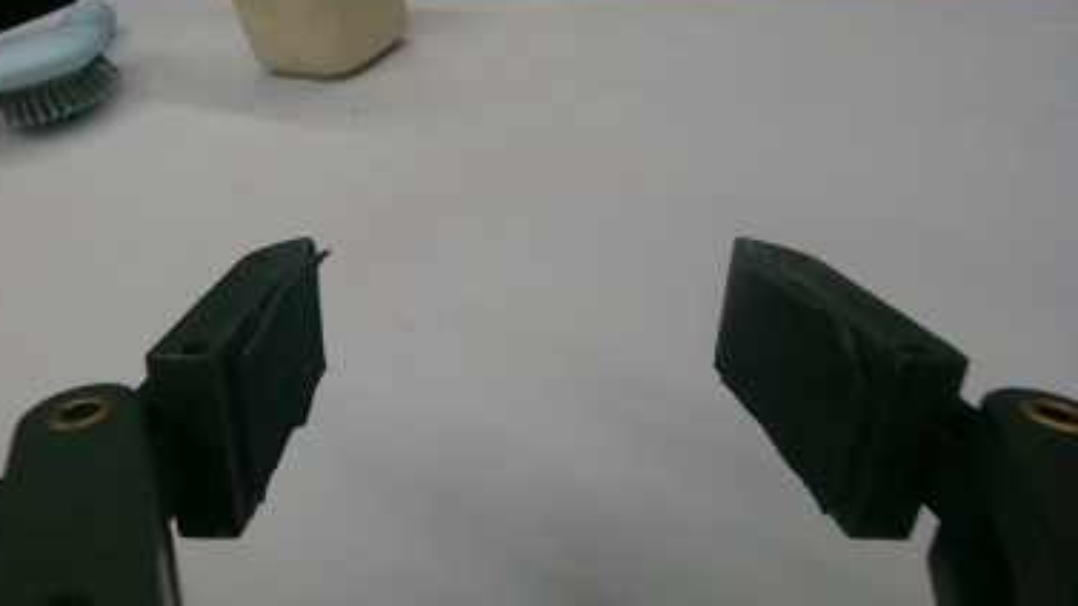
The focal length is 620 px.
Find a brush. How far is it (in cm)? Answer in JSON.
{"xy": [44, 72], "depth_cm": 33.2}
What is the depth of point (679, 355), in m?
0.173
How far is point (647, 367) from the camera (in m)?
0.171
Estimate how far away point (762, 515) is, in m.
0.136
